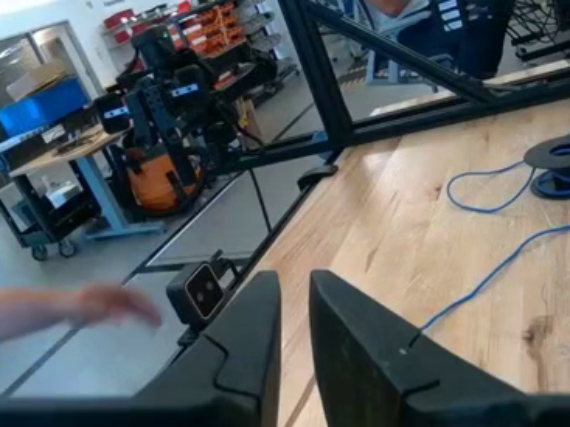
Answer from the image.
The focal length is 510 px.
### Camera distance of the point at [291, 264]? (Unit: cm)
Depth: 53 centimetres.

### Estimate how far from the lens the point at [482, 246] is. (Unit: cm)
43 centimetres or so.

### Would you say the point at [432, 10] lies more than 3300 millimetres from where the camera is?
No

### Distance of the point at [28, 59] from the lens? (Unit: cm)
I'd say 466 centimetres.

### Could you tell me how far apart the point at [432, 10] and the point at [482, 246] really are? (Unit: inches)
roughly 84 inches

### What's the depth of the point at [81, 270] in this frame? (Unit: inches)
Looks like 120 inches.

